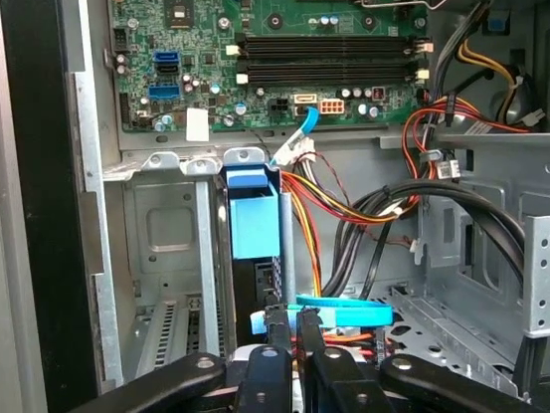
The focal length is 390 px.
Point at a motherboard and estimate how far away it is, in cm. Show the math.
Pixel: (247, 29)
Edges: (113, 34), (425, 28)
Span in the image = sqrt((425 - 113)**2 + (34 - 28)**2) = 312 px
True span ~ 24.3 cm
Depth = focal length * true span / span in the image = 390 * 24.3 / 312 = 30.4 cm
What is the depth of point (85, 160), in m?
0.15
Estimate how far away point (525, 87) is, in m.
0.34
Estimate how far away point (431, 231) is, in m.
0.29
